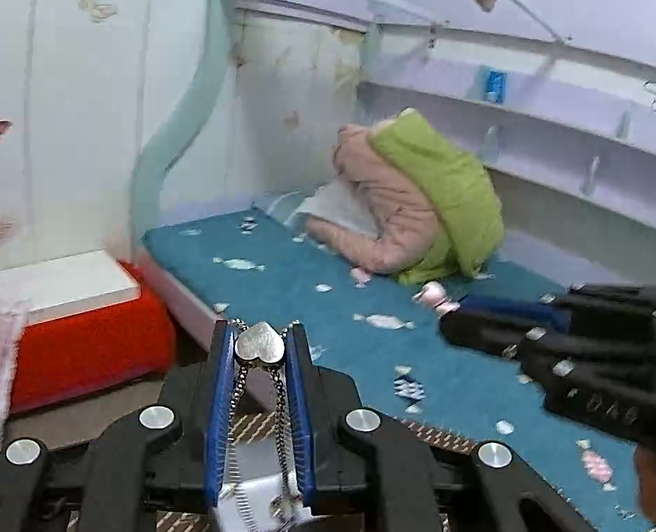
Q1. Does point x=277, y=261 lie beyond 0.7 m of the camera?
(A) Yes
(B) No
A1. A

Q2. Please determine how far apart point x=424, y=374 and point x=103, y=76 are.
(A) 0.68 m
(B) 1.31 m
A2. B

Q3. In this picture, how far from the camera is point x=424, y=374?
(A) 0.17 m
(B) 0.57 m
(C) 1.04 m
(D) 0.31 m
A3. C

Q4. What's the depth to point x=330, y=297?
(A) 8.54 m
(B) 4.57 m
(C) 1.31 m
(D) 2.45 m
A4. C

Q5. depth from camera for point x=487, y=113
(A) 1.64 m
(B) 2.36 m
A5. A

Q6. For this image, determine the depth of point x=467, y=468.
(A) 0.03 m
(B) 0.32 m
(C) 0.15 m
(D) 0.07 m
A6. D

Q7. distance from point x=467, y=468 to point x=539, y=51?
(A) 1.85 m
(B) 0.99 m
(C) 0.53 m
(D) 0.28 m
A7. A

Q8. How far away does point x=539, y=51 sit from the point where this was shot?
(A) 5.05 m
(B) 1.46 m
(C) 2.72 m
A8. B

